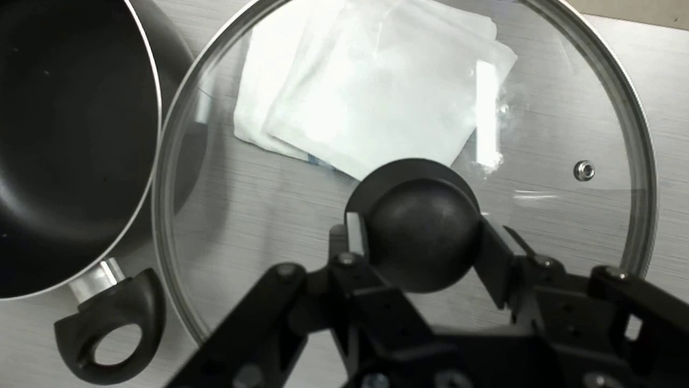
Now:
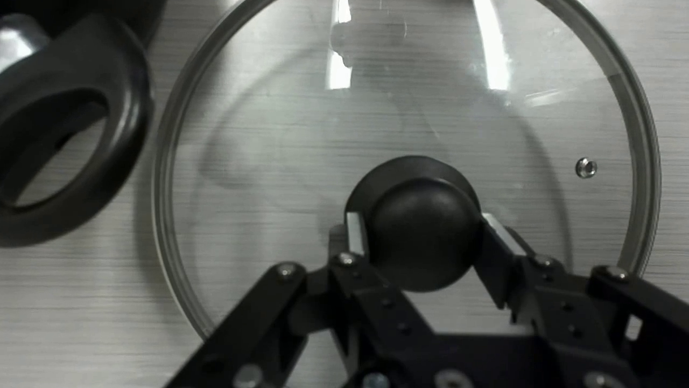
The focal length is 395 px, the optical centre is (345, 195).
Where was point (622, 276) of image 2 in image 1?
on the gripper
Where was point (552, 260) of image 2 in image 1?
on the gripper
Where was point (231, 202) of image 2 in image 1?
[217, 310]
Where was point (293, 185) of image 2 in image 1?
hidden
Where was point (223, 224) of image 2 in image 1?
[210, 322]
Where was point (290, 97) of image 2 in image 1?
[264, 253]
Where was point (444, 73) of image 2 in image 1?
hidden
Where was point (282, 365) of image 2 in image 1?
on the gripper
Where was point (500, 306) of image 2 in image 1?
on the gripper
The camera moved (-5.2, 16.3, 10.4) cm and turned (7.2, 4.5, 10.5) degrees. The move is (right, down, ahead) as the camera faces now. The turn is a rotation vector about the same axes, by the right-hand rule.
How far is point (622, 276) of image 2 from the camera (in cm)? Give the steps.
In image 1: it moves with the camera, so can't triangulate
Depth ≈ 11.6 cm
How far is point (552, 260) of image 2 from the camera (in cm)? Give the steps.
In image 1: it moves with the camera, so can't triangulate
Depth ≈ 12.7 cm
